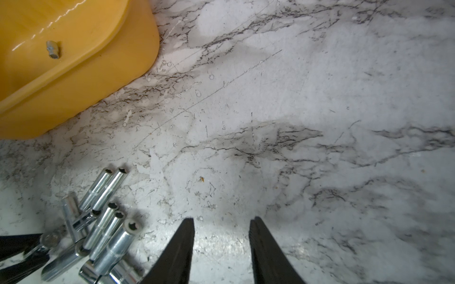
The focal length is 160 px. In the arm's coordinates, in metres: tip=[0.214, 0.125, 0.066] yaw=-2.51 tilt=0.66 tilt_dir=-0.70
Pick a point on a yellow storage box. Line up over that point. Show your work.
Yellow storage box: pixel (103, 36)
Going straight down, the gripper lands at: (234, 207)
Offset right in the picture ≈ -0.093 m
Offset up in the picture ≈ 0.126 m
Picture right, in the arm's axes = (cos(yaw), sin(yaw)) = (cos(-2.51), sin(-2.51)) = (-0.807, -0.590)
Picture up, in the arm's axes = (-sin(yaw), cos(yaw)) = (0.590, -0.807)
Move = offset right × picture right + offset up × picture up = -0.093 × (-0.807, -0.590) + 0.126 × (0.590, -0.807) = (0.149, -0.047) m
Goal = tip + move = (0.214, 0.125) + (0.149, -0.047) = (0.363, 0.078) m
Distance to move = √(0.149² + (-0.047)²) = 0.156 m
Lined up to begin with (within 0.02 m)? 0.156 ≥ 0.02, so no
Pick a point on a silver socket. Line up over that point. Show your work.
Silver socket: pixel (120, 241)
Going straight down, the gripper lands at: (234, 207)
Offset right in the picture ≈ -0.107 m
Offset up in the picture ≈ -0.031 m
Picture right, in the arm's axes = (cos(yaw), sin(yaw)) = (cos(-2.51), sin(-2.51)) = (-0.807, -0.590)
Picture up, in the arm's axes = (-sin(yaw), cos(yaw)) = (0.590, -0.807)
Move = offset right × picture right + offset up × picture up = -0.107 × (-0.807, -0.590) + (-0.031) × (0.590, -0.807) = (0.068, 0.088) m
Goal = tip + move = (0.214, 0.125) + (0.068, 0.088) = (0.282, 0.213) m
Distance to move = √(0.068² + 0.088²) = 0.111 m
Lined up to begin with (within 0.02 m)? 0.111 ≥ 0.02, so no
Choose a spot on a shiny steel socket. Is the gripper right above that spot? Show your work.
Shiny steel socket: pixel (95, 189)
Going straight down, the gripper lands at: (234, 207)
Offset right in the picture ≈ -0.148 m
Offset up in the picture ≈ 0.011 m
Picture right, in the arm's axes = (cos(yaw), sin(yaw)) = (cos(-2.51), sin(-2.51)) = (-0.807, -0.590)
Picture up, in the arm's axes = (-sin(yaw), cos(yaw)) = (0.590, -0.807)
Move = offset right × picture right + offset up × picture up = -0.148 × (-0.807, -0.590) + 0.011 × (0.590, -0.807) = (0.126, 0.078) m
Goal = tip + move = (0.214, 0.125) + (0.126, 0.078) = (0.340, 0.203) m
Distance to move = √(0.126² + 0.078²) = 0.148 m
Lined up (within 0.02 m)? 0.148 ≥ 0.02, so no
